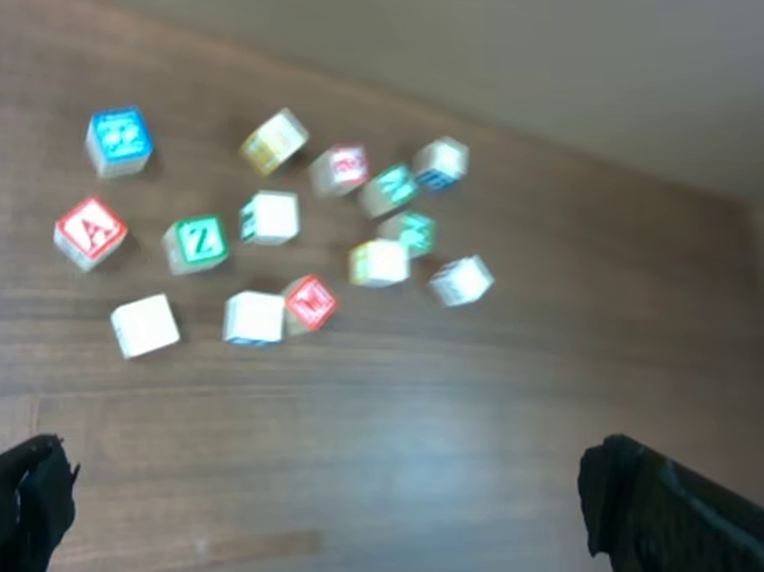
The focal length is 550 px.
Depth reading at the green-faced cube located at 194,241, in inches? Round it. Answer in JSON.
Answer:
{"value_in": 14}
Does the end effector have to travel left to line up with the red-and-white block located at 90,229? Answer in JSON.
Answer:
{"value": true}
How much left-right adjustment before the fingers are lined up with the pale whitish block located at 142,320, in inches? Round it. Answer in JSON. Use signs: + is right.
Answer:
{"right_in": -5}
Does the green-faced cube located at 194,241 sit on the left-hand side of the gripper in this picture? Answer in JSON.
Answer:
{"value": true}
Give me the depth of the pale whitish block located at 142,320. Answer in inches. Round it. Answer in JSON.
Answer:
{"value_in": 13}
